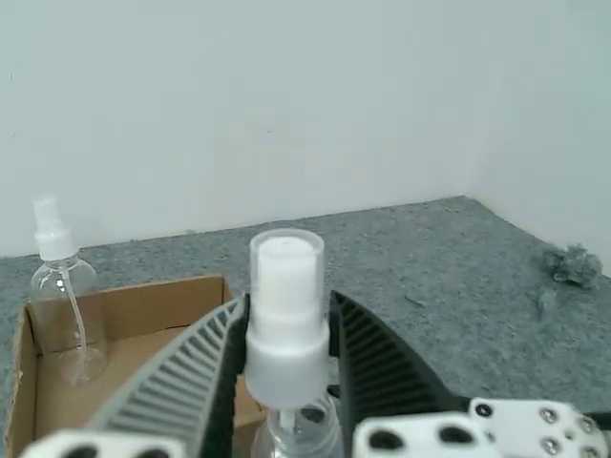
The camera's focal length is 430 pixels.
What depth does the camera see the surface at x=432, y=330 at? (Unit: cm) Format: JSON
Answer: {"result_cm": 45.4}
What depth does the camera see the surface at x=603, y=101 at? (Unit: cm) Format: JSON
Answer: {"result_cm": 61.0}
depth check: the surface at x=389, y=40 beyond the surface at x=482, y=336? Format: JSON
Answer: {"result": true}
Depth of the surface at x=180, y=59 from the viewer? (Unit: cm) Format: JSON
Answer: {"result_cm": 44.5}
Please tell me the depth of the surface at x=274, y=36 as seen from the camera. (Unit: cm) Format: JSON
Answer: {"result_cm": 48.5}
